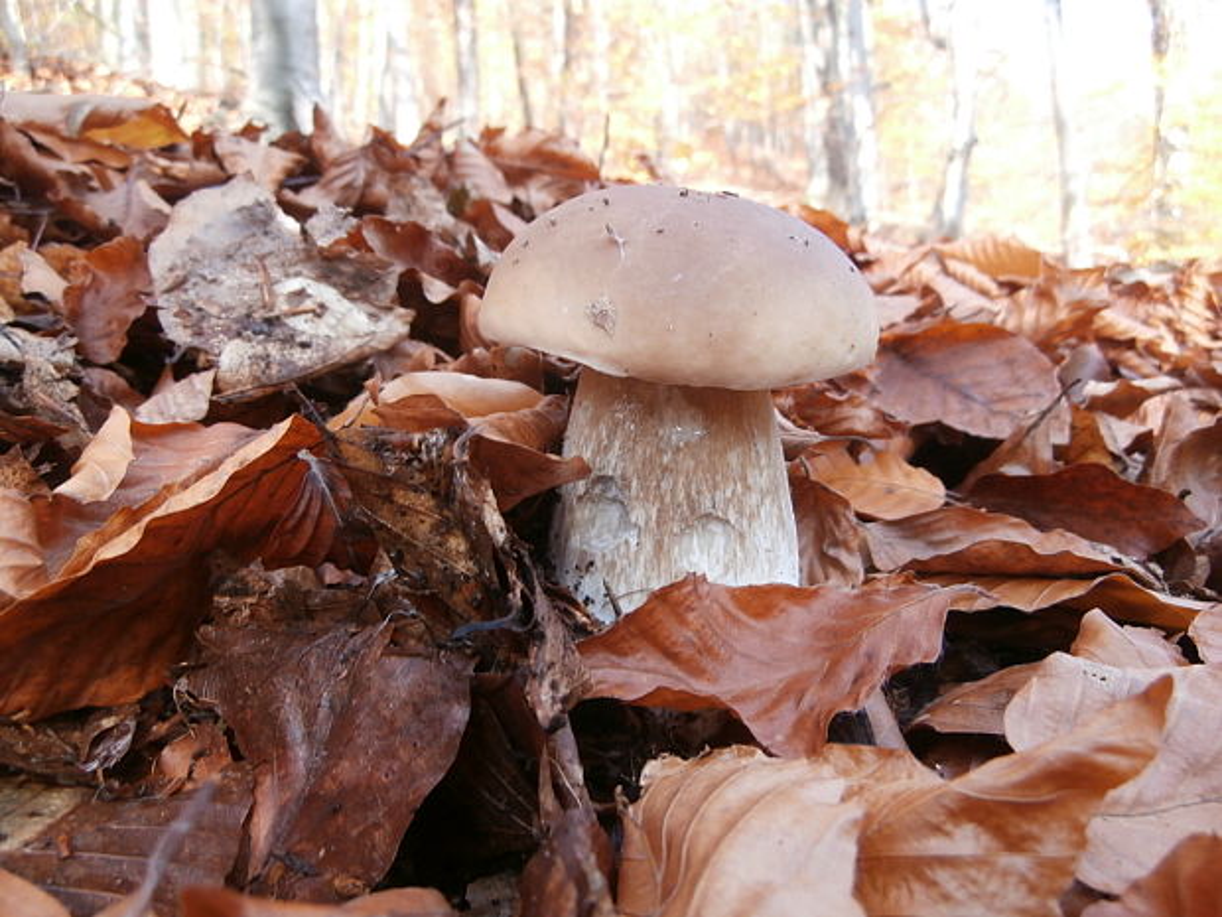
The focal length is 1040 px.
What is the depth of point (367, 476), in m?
0.195
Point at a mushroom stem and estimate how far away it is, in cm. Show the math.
Location: (671, 492)
Opposite edges: (558, 507), (785, 476)
Apparent span = sqrt((785 - 558)**2 + (507 - 476)**2) = 229 px
Real span ~ 5.4 cm
Distance from the camera = focal length * real span / apparent span = 1040 * 5.4 / 229 = 24.5 cm
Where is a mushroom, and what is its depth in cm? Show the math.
Location: (677, 375)
Opposite edges: (673, 580), (680, 190)
Apparent span = sqrt((680 - 673)**2 + (580 - 190)**2) = 390 px
Real span ~ 8.3 cm
Distance from the camera = focal length * real span / apparent span = 1040 * 8.3 / 390 = 22.1 cm
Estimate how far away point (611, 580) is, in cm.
24.1
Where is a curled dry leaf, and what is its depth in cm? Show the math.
Location: (769, 651)
Opposite edges: (588, 667), (939, 639)
Apparent span = sqrt((939 - 588)**2 + (667 - 639)**2) = 352 px
Real span ~ 6.8 cm
Distance from the camera = focal length * real span / apparent span = 1040 * 6.8 / 352 = 20.1 cm
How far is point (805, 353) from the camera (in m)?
0.211
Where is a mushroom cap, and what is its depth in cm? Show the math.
Location: (680, 292)
Opposite edges: (495, 269), (874, 312)
Apparent span = sqrt((874 - 495)**2 + (312 - 269)**2) = 381 px
Real span ~ 7.7 cm
Distance from the camera = focal length * real span / apparent span = 1040 * 7.7 / 381 = 21.0 cm
